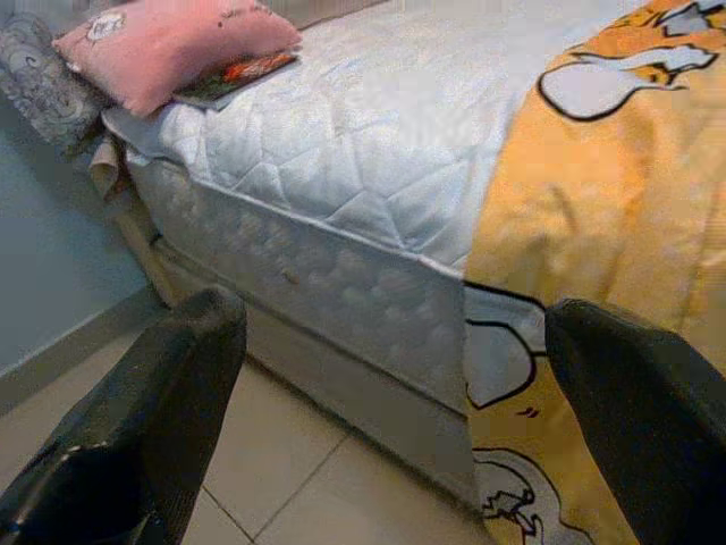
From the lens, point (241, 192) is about 0.633 meters away.
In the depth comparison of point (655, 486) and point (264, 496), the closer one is point (655, 486).
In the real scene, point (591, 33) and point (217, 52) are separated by 0.630 meters, point to point.
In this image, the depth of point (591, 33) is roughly 0.629 meters.
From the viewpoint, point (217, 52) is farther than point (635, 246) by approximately 0.549 meters.
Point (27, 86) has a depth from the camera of 0.839 meters.
